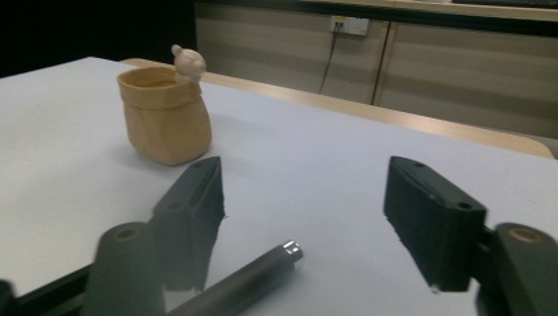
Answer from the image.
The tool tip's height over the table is ten centimetres.
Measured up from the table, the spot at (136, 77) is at seven centimetres.
